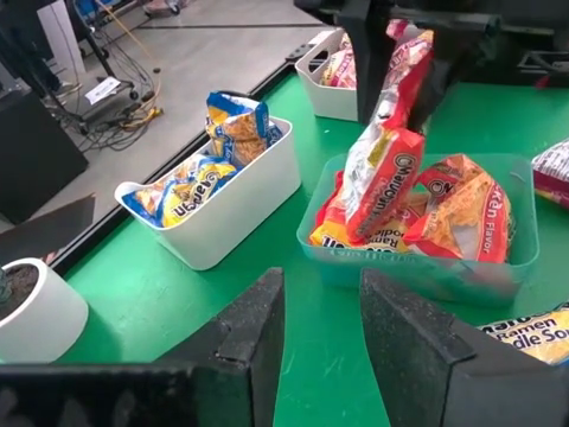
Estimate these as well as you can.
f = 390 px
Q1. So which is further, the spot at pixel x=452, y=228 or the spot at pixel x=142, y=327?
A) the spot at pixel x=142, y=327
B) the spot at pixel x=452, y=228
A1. A) the spot at pixel x=142, y=327

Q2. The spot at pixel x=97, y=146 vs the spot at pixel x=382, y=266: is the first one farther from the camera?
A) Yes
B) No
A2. A) Yes

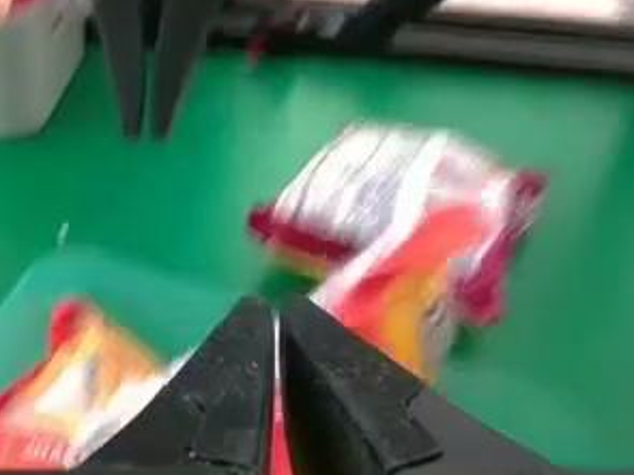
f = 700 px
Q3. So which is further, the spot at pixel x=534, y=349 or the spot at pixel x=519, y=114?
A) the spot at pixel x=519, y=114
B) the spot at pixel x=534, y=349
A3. A) the spot at pixel x=519, y=114

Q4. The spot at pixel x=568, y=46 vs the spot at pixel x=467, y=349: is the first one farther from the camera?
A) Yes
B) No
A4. A) Yes

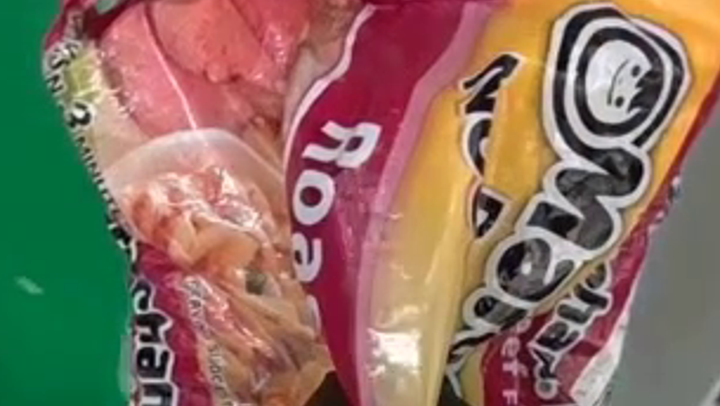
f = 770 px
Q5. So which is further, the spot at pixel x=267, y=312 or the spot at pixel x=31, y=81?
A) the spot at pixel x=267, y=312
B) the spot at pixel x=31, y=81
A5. B) the spot at pixel x=31, y=81

